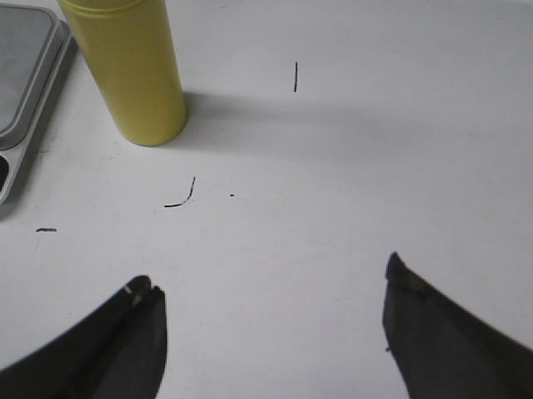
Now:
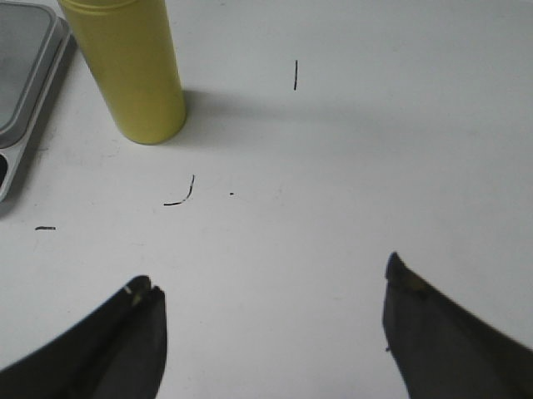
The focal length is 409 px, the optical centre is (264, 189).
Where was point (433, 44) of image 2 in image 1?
[433, 46]
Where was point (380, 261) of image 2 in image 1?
[380, 262]
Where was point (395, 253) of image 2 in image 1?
[395, 254]
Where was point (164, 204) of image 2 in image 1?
[165, 206]
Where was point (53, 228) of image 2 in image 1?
[54, 229]
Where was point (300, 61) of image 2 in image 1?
[300, 63]
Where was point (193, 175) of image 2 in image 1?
[194, 177]
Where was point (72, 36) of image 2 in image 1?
[72, 38]
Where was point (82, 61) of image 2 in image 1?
[83, 64]
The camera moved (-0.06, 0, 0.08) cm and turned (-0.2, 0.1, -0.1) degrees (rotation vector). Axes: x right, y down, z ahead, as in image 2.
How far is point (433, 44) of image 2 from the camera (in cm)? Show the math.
In image 1: (433, 46)
Lens distortion: small
Without the rotation = (433, 46) rotated by (0.2, -0.1, 0.1) degrees = (433, 45)
Shift in y = 45 - 44 = 1 px, too small to triangulate
Estimated depth ≈ 43.6 cm
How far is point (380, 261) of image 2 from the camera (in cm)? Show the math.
In image 1: (380, 262)
Lens distortion: small
Without the rotation = (380, 262) rotated by (0.2, -0.1, 0.1) degrees = (379, 261)
Shift in x = 379 - 380 = -1 px, too small to triangulate
Estimated depth ≈ 32.7 cm
